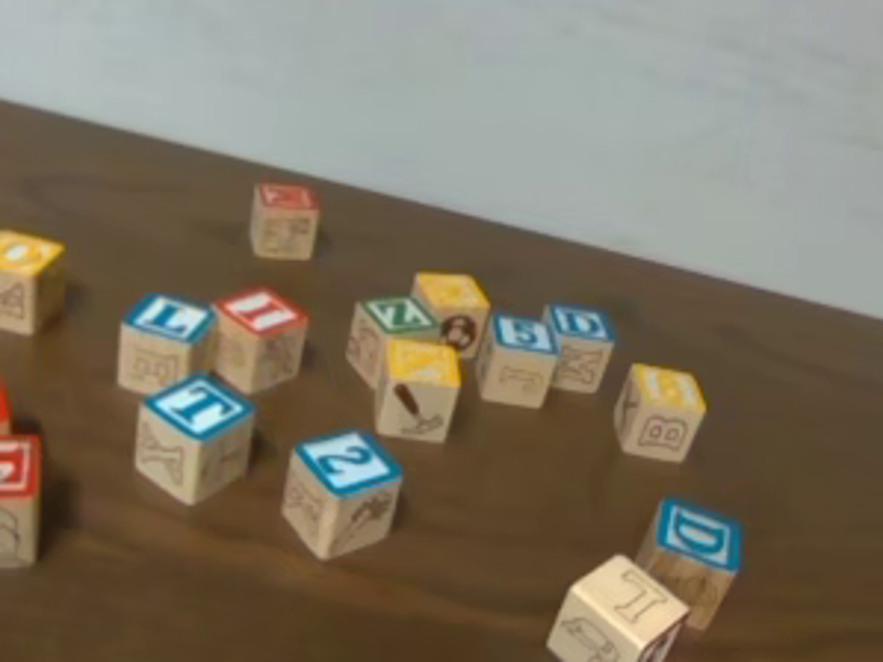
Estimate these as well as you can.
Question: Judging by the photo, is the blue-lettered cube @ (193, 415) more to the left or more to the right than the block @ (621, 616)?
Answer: Left.

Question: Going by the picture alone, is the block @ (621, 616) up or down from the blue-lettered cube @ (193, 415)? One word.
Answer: Down.

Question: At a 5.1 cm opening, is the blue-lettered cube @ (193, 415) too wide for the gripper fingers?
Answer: No.

